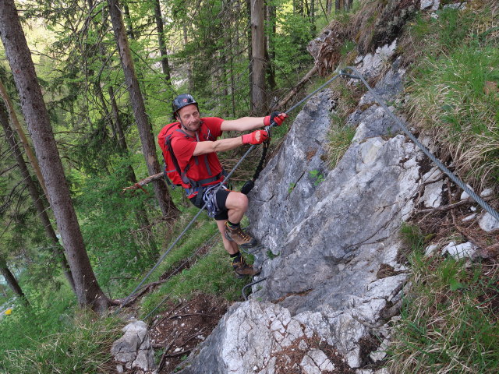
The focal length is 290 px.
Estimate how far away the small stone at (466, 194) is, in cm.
240.4
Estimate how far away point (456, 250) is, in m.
2.064
